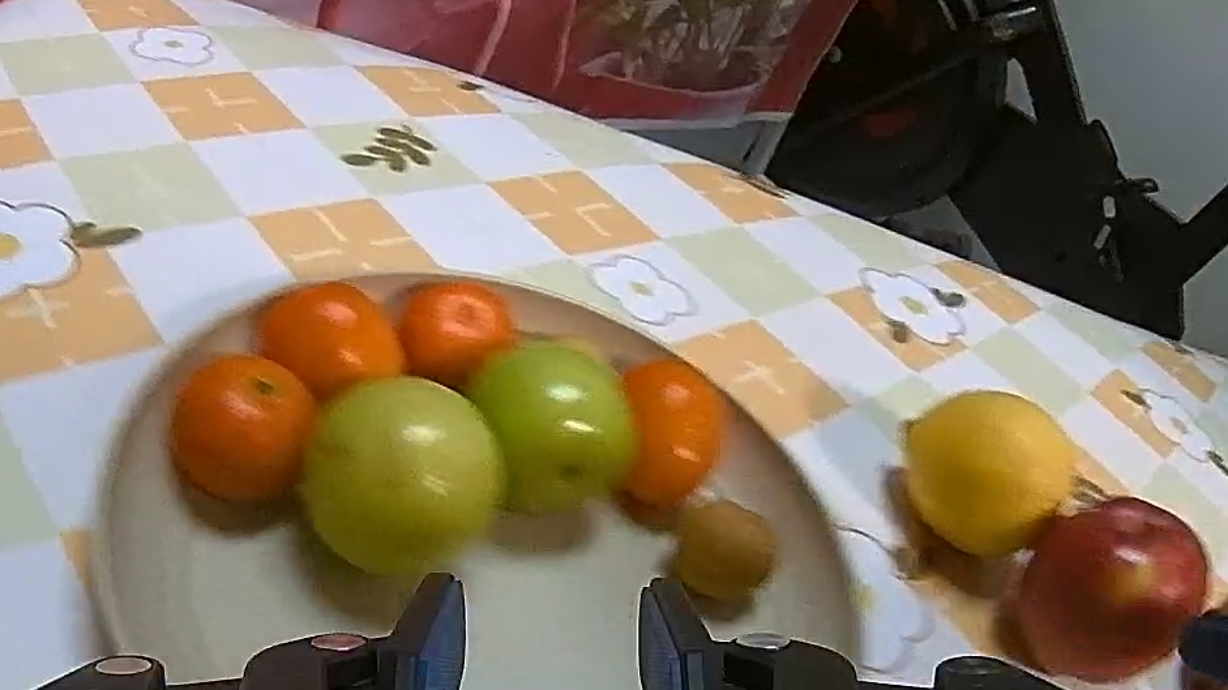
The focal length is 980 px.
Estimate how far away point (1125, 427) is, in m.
0.430
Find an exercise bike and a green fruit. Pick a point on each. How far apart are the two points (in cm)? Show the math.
Exercise bike: at (902, 120), depth: about 134.8 cm
Green fruit: at (402, 462), depth: about 21.4 cm
Offset in the image plane: about 68.2 cm
Depth offset = 134.8 - 21.4 = 113.4 cm
Total distance = sqrt(offset in the image plane^2 + depth offset^2) = sqrt(68.2^2 + 113.4^2) = 132.3 cm
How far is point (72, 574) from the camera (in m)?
0.212
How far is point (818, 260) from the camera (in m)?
0.449
